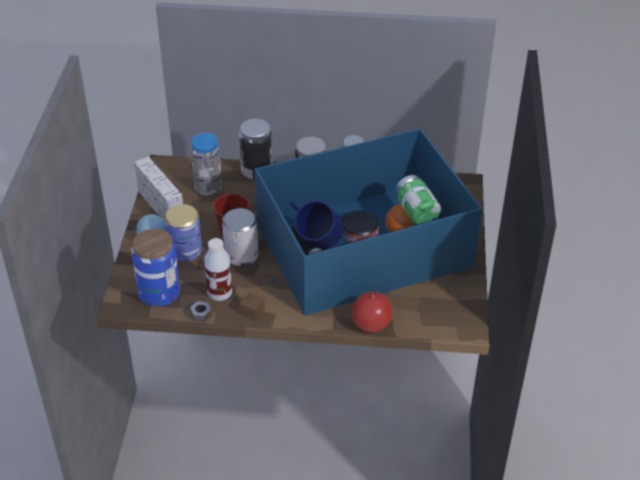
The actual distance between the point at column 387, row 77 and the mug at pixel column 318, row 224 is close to 0.6m.
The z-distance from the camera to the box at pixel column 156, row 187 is 2.4m.
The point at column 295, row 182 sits 2.4m from the camera.
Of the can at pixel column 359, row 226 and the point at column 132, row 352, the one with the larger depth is the point at column 132, row 352.
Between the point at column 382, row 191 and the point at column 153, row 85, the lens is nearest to the point at column 382, row 191.
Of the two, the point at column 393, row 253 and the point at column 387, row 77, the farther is the point at column 387, row 77.
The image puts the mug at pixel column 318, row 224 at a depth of 2.3m.
